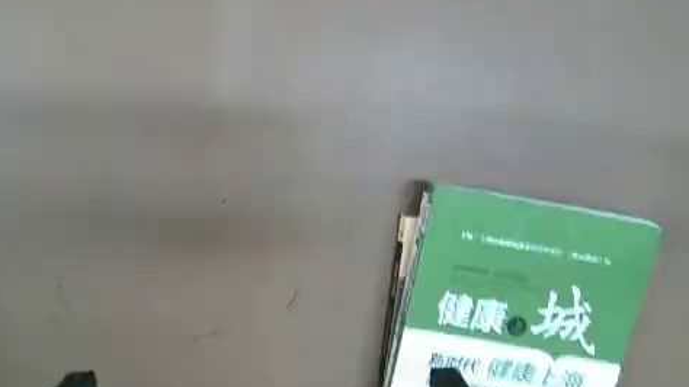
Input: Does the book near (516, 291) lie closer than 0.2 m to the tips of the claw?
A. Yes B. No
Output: B
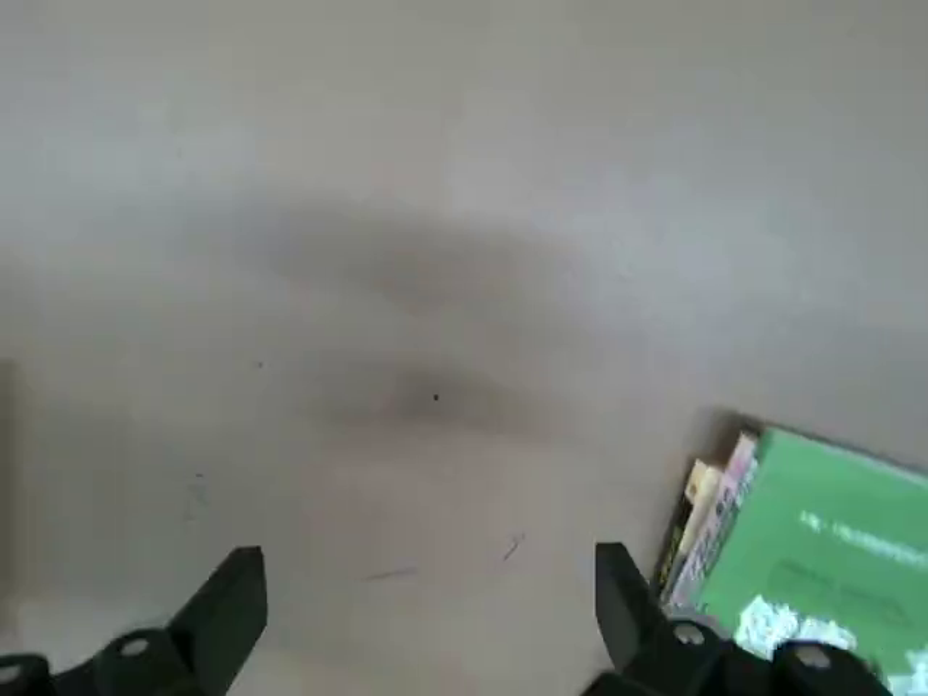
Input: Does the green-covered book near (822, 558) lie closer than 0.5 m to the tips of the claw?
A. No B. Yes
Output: B
